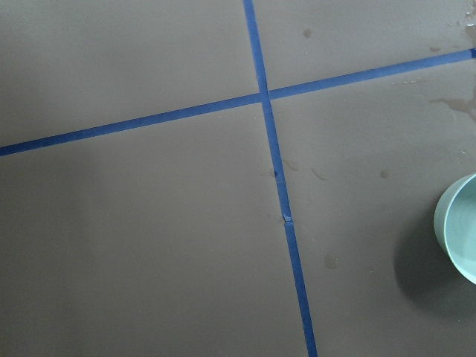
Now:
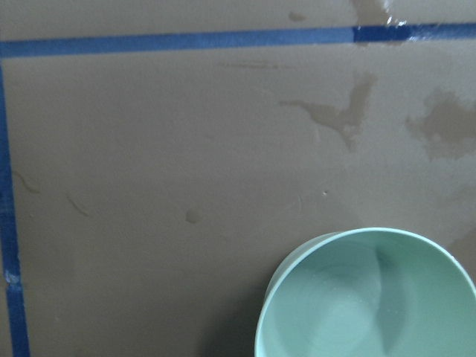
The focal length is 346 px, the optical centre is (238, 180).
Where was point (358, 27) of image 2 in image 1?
[473, 49]
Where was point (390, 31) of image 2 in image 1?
out of view
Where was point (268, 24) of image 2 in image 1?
[417, 57]
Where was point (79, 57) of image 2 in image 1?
[312, 93]
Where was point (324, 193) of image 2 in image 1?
[463, 152]
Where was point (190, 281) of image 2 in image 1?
[386, 211]
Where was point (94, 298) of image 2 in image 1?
[332, 225]
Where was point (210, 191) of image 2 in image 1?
[392, 158]
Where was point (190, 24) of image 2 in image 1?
[371, 64]
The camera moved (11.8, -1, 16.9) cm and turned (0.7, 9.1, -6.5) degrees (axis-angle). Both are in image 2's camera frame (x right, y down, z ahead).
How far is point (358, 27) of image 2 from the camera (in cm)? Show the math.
In image 1: (473, 49)
Lens distortion: small
With the camera's turn undone = (473, 49) rotated by (-0.7, -9.1, 6.5) degrees = (411, 87)
Parallax in y = 87 − 27 = 60 px
Pixels from centre = 87 − 180 = -93 px
Depth = (focal length × move down − pixels from centre × move ahead) ÷ parallax = (346 × (-1) − (-93) × 16.9) ÷ 60 = (-346 − (-1571.7)) ÷ 60 = 1225.7 ÷ 60 = 20.4 cm
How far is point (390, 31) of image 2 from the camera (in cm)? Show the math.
In image 1: out of view, so can't triangulate
Depth by eye ≈ 21.2 cm
